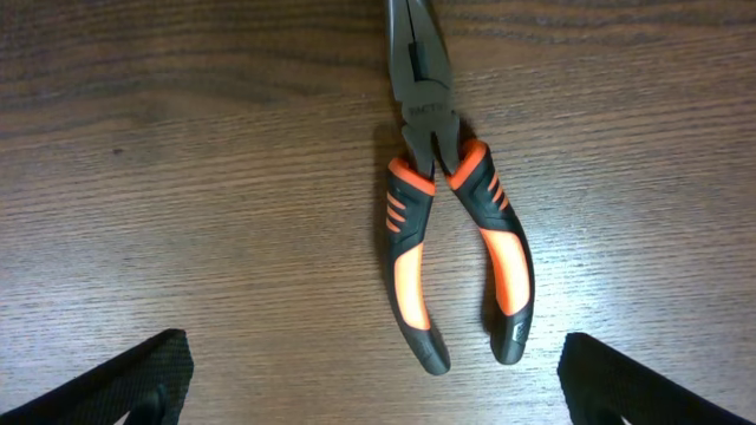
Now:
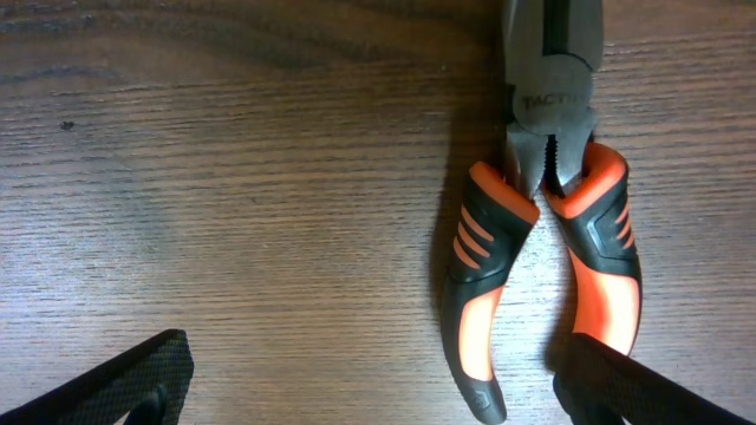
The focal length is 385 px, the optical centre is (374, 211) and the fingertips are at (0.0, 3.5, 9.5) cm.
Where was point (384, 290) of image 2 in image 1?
[344, 265]
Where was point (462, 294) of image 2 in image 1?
[394, 255]
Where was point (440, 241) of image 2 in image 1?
[379, 221]
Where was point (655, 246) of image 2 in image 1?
[543, 216]
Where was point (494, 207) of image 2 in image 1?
[402, 184]
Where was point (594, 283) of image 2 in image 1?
[488, 240]
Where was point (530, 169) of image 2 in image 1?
[424, 157]
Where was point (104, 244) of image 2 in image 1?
[137, 239]
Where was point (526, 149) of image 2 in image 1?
[418, 143]
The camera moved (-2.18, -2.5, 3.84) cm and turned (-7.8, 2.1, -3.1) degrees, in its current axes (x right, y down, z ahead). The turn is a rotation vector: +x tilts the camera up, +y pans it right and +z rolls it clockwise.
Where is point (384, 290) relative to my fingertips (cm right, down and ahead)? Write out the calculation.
Same point in image 1: (344, 265)
Lens distortion: small
With the camera's turn undone = (344, 265) rotated by (7.8, -2.1, 3.1) degrees = (329, 210)
Disparity in y = 210 - 290 = -80 px
Pixels from centre = 210 - 211 = -1 px
Depth = (focal length * move down - pixels from centre * move ahead) / disparity = (385 * (-2.5) - (-1) * 3.84) / (-80) = (-962.5 - (-3.84)) / (-80) = -958.66 / (-80) = 12.0 cm
Right of the camera = (x - centre x) * depth / focal length = (384 - 374) * 12.0 / 385 = 0.3 cm
Down from the camera = (y - centre y) * depth / focal length = (290 - 211) * 12.0 / 385 = 2.5 cm
From the fingertips = (right, down, depth) - fingertips = (0.3, 2.5, 12.0) - (0.0, 3.5, 9.5) = (0.3, -1.0, 2.5) cm
If I closed now, would that point be between the fingertips? no
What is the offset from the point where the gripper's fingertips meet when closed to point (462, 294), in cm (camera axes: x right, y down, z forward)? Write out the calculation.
Same point in image 1: (394, 255)
Lens distortion: small
With the camera's turn undone = (394, 255) rotated by (7.8, -2.1, 3.1) degrees = (379, 203)
Disparity in y = 203 - 294 = -91 px
Pixels from centre = 203 - 211 = -8 px
Depth = (focal length * move down - pixels from centre * move ahead) / disparity = (385 * (-2.5) - (-8) * 3.84) / (-91) = (-962.5 - (-30.72)) / (-91) = -931.78 / (-91) = 10.2 cm
Right of the camera = (x - centre x) * depth / focal length = (462 - 374) * 10.2 / 385 = 2.3 cm
Down from the camera = (y - centre y) * depth / focal length = (294 - 211) * 10.2 / 385 = 2.2 cm
From the fingertips = (right, down, depth) - fingertips = (2.3, 2.2, 10.2) - (0.0, 3.5, 9.5) = (2.3, -1.3, 0.7) cm
If I closed now, would that point be between the fingertips? maybe
